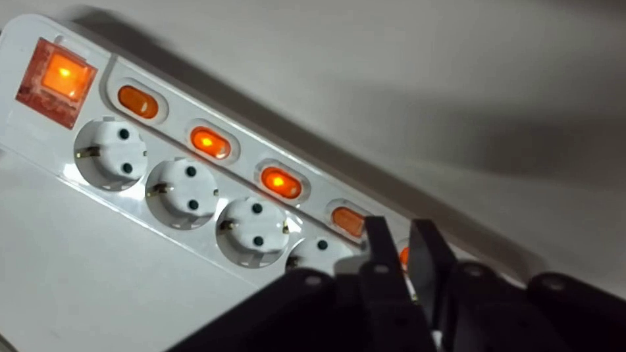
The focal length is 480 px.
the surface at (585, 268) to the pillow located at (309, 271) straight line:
Not found.
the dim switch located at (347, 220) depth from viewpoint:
25 cm.
